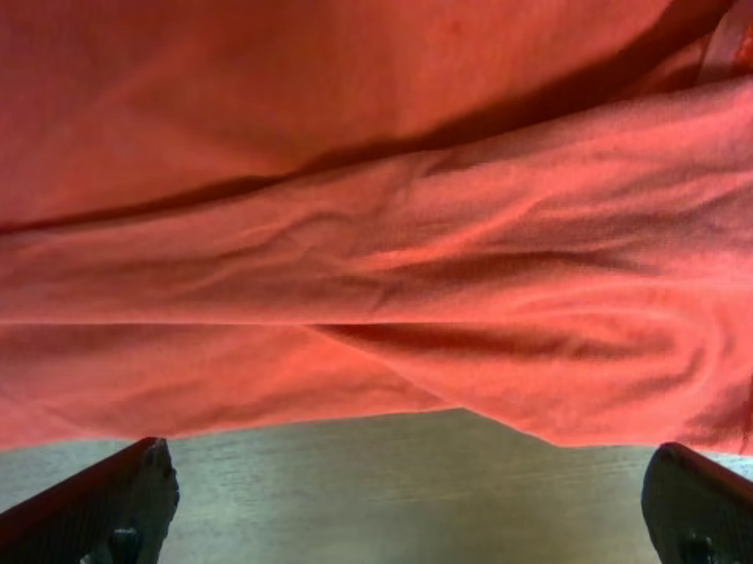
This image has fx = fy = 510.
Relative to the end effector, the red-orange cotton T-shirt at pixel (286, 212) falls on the left.
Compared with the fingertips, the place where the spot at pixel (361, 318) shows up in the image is higher.
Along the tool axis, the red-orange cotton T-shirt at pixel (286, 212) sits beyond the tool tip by 0.117 m.
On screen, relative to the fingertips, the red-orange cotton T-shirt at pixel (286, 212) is higher.
